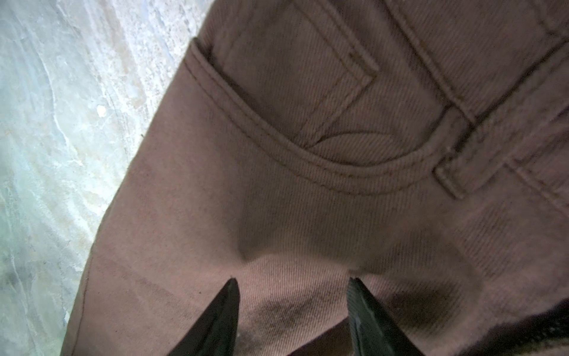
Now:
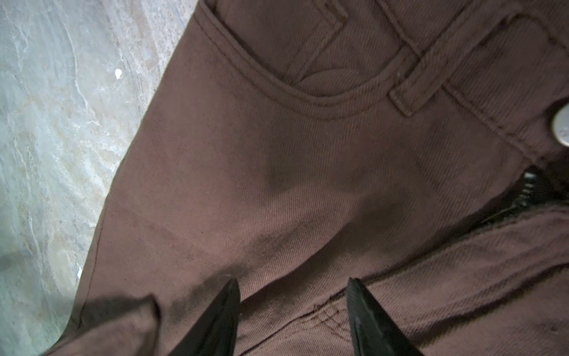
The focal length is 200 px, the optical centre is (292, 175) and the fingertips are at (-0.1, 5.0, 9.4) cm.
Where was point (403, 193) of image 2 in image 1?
[448, 283]
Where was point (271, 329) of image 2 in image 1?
out of view
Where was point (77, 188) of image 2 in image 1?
[61, 229]
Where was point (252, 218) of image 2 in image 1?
[258, 285]
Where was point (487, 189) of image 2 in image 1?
[559, 287]
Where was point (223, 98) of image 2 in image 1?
[221, 161]
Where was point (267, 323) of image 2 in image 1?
out of view
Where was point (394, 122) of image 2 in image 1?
[441, 205]
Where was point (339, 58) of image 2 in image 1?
[367, 119]
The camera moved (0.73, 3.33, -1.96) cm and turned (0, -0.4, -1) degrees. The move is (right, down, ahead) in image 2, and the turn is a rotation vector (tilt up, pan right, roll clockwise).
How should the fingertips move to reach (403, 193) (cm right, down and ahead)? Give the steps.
Same point in image 1: (448, 283)
Lens distortion: small
Without the rotation = (448, 283) rotated by (0, 0.4, 1) degrees = (448, 286)
Parallax in y = 286 - 193 = 93 px
Pixels from centre = 286 - 175 = 111 px
Depth = (focal length * move down - pixels from centre * move ahead) / parallax = (200 * 3.33 - 111 * (-1.96)) / 93 = (666 - (-217.56)) / 93 = 883.56 / 93 = 9.5 cm
Right of the camera = (x - centre x) * depth / focal length = (403 - 292) * 9.5 / 200 = 5.3 cm
Down from the camera = (y - centre y) * depth / focal length = (193 - 175) * 9.5 / 200 = 0.9 cm
Offset = (right, down, depth) - fingertips = (5.3, 0.9, 9.5) - (-0.1, 5.0, 9.4) = (5.4, -4.1, 0.1) cm
Between the fingers? no
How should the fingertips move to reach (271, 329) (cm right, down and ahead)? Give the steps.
Same point in image 1: out of view, so can't triangulate
Depth ~ 14.7 cm
Right of the camera ~ -1.6 cm
Down from the camera ~ 10.6 cm
Offset = (right, down, depth) - fingertips = (-1.6, 10.6, 14.7) - (-0.1, 5.0, 9.4) = (-1.5, 5.6, 5.3) cm
Between the fingers? no
